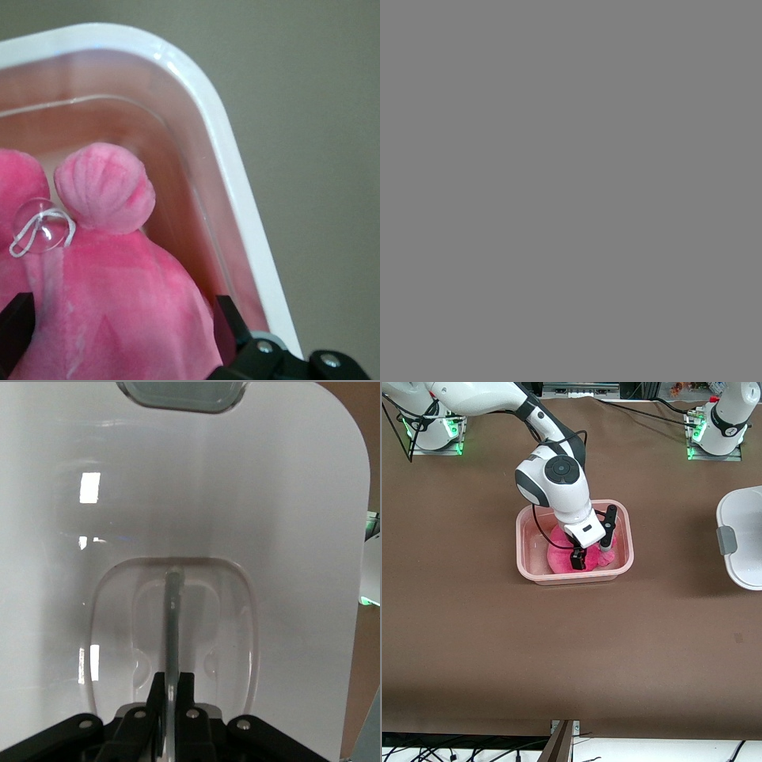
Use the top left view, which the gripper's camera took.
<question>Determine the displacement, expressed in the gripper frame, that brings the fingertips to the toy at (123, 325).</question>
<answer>left by 0.001 metres, down by 0.002 metres, back by 0.019 metres</answer>
